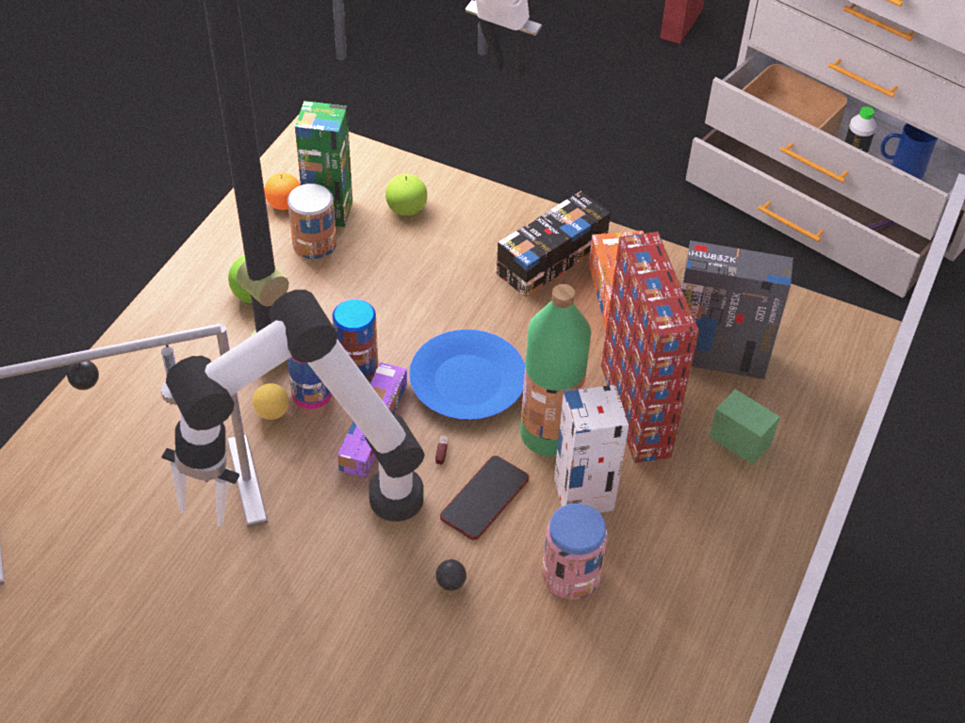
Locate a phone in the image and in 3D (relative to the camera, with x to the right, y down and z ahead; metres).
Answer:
(484,497), at (0.003, 0.198, 2.028)

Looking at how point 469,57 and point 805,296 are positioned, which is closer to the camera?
point 805,296

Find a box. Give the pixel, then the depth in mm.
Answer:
[550,243], 2277 mm

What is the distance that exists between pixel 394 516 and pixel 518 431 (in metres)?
0.25

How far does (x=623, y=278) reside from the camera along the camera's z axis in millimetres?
1999

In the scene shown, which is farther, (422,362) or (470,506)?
(422,362)

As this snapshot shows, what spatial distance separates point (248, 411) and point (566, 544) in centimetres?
57.5

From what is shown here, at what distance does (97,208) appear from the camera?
333.7 centimetres

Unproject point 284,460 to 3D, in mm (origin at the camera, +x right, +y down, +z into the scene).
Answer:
(-294, 147, 2072)

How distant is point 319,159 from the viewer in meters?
2.29

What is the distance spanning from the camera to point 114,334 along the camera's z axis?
222.4cm

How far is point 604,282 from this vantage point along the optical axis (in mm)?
2235

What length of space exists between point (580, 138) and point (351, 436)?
5.571 feet

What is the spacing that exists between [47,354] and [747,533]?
1.70m

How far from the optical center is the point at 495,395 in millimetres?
2157

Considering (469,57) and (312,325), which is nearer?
(312,325)

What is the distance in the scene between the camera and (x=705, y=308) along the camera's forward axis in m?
2.11

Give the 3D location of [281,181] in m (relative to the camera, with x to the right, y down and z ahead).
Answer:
(-0.343, -0.308, 2.380)

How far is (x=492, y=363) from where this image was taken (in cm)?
220.0
